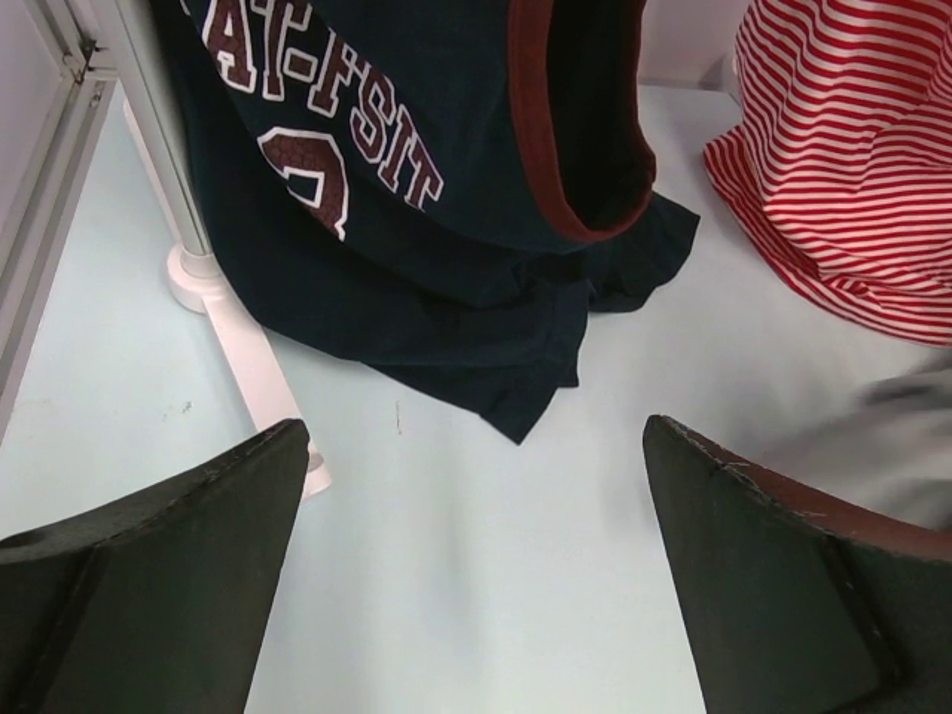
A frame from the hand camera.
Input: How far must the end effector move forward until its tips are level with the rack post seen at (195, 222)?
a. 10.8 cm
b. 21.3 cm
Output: b
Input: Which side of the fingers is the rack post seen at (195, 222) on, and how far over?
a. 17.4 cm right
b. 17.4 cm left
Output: b
